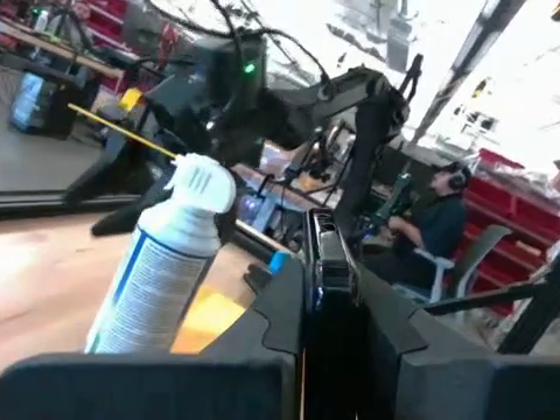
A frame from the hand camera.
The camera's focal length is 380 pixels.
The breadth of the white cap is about 4.9cm.
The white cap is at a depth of 28.9cm.
